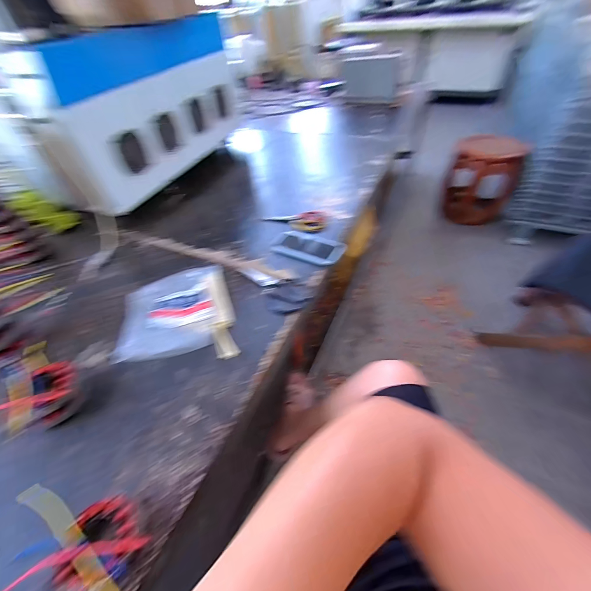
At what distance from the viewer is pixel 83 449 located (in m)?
0.448

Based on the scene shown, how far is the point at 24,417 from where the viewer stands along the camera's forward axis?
16.88 inches

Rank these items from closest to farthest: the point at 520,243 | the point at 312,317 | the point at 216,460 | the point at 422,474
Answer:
the point at 422,474, the point at 216,460, the point at 312,317, the point at 520,243

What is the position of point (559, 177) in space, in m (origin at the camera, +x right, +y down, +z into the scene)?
(1.185, -0.527, 1.265)

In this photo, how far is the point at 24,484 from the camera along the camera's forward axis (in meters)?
0.412

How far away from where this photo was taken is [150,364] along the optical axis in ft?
1.747

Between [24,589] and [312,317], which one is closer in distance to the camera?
[24,589]

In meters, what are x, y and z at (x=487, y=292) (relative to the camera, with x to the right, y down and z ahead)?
(1.315, -0.021, 1.926)

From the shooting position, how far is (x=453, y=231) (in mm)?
1950

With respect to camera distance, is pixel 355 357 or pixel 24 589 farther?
pixel 355 357

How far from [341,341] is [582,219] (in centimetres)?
127.1

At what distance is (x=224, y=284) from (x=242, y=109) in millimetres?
1214

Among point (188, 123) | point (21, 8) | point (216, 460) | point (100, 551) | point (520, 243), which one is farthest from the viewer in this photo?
point (520, 243)

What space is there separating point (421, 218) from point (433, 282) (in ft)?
1.778

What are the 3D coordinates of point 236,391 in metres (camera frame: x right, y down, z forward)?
(-0.103, 0.167, 0.490)

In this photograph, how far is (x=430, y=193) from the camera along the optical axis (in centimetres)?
197.2

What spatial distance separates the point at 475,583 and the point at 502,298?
2.097 m

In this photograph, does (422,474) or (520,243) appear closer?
(422,474)

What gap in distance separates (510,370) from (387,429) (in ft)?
3.421

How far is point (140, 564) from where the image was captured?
34.3cm

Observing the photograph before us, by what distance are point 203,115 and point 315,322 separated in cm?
91.6

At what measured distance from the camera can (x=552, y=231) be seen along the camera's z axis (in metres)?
1.336

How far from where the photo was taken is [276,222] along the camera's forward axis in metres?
0.851
